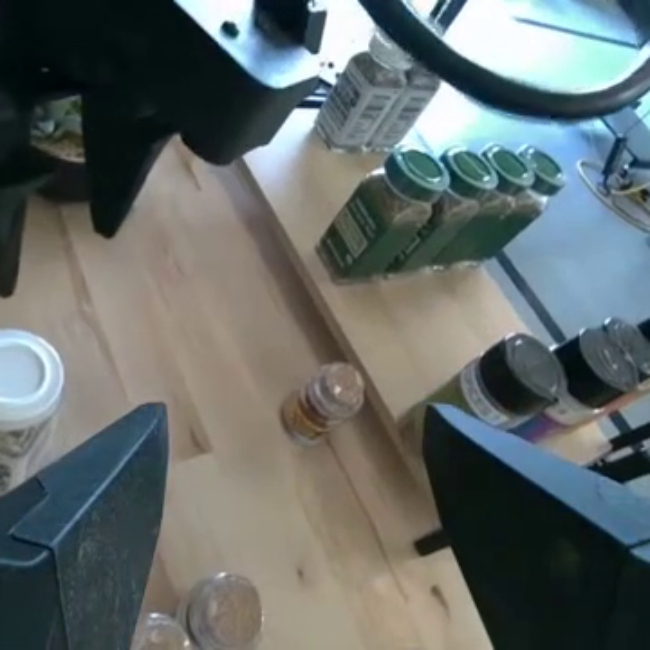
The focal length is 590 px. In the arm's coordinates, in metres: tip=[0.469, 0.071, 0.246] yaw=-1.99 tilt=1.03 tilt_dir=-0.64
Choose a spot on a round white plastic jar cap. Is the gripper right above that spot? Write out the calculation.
Round white plastic jar cap: pixel (9, 369)
Spot straight below the gripper: (92, 632)
Gap right in the picture: about -0.064 m
Gap up in the picture: about 0.083 m
Picture right, in the arm's axes = (cos(yaw), sin(yaw)) = (cos(-1.99), sin(-1.99)) = (-0.407, -0.913)
Picture up, in the arm's axes = (-sin(yaw), cos(yaw)) = (0.913, -0.407)
Move = gap right * picture right + gap up * picture up = -0.064 * (-0.407, -0.913) + 0.083 * (0.913, -0.407) = (0.102, 0.025) m
Goal = tip + move = (0.469, 0.071) + (0.102, 0.025) = (0.571, 0.096) m
Distance to move = sqrt(0.102^2 + 0.025^2) = 0.105 m
Lined up (within 0.02 m)? 0.105 >= 0.02, so no
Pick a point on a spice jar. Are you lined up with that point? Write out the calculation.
Spice jar: pixel (2, 405)
Spot straight below the gripper: (92, 632)
Gap right in the picture: about -0.063 m
Gap up in the picture: about 0.066 m
Picture right, in the arm's axes = (cos(yaw), sin(yaw)) = (cos(-1.99), sin(-1.99)) = (-0.407, -0.913)
Picture up, in the arm's axes = (-sin(yaw), cos(yaw)) = (0.913, -0.407)
Move = gap right * picture right + gap up * picture up = -0.063 * (-0.407, -0.913) + 0.066 * (0.913, -0.407) = (0.086, 0.031) m
Goal = tip + move = (0.469, 0.071) + (0.086, 0.031) = (0.555, 0.102) m
Distance to move = sqrt(0.086^2 + 0.031^2) = 0.091 m
Lined up (within 0.02 m)? 0.091 >= 0.02, so no
